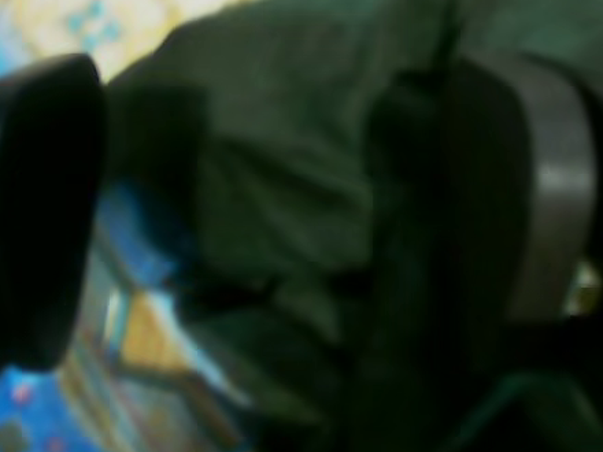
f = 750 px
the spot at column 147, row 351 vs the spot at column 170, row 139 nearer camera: The spot at column 170, row 139.
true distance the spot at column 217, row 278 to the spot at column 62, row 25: 2.4 in.
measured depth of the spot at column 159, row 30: 5.8 in.
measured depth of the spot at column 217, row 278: 6.0 in.
